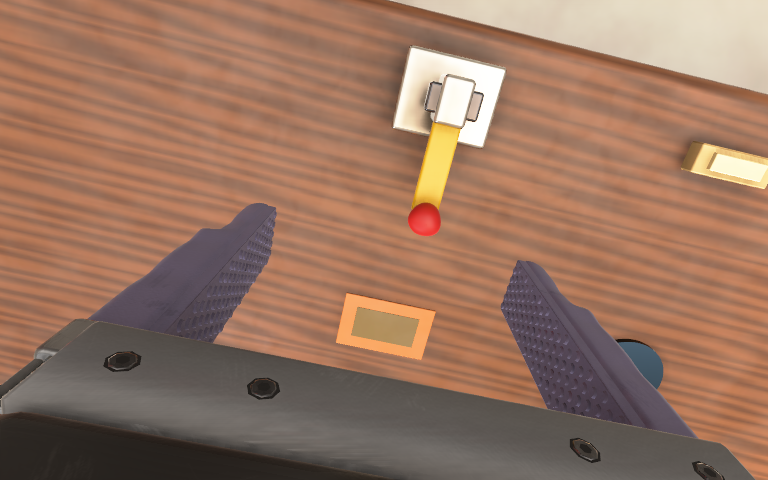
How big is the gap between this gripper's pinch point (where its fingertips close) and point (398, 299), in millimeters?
205

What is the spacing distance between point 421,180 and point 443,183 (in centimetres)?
1.5

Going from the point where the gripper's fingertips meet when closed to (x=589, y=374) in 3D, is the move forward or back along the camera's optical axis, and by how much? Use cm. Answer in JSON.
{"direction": "back", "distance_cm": 7.1}

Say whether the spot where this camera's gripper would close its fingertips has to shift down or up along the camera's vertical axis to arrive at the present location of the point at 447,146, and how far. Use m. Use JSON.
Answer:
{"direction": "up", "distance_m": 0.068}

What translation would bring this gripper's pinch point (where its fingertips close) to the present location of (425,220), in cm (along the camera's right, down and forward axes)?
(2.3, -2.0, 9.4)

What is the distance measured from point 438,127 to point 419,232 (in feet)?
0.220

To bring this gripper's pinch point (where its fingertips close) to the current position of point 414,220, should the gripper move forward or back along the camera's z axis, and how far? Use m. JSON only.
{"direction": "forward", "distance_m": 0.097}

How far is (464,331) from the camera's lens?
1.298 ft

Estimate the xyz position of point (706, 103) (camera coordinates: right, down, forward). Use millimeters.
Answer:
(236, -100, 324)

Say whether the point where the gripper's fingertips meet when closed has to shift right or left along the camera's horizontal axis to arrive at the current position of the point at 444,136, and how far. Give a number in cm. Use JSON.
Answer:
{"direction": "right", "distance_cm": 3.5}

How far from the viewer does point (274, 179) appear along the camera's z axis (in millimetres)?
351

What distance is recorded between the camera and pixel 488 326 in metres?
0.393

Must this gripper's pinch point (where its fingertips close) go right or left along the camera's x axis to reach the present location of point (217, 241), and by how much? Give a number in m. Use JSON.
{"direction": "left", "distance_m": 0.054}

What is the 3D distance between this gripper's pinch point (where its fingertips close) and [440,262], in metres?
0.193

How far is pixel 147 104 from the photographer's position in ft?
1.092

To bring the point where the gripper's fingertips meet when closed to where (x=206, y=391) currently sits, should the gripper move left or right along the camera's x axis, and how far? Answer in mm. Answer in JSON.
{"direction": "left", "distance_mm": 29}

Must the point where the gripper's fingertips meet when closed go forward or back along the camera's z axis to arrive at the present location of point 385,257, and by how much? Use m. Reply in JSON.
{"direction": "forward", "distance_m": 0.187}

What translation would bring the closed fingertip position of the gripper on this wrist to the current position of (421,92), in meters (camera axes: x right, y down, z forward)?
(0.022, -0.108, 0.114)

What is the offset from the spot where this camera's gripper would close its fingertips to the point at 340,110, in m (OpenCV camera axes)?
(-0.036, -0.105, 0.146)
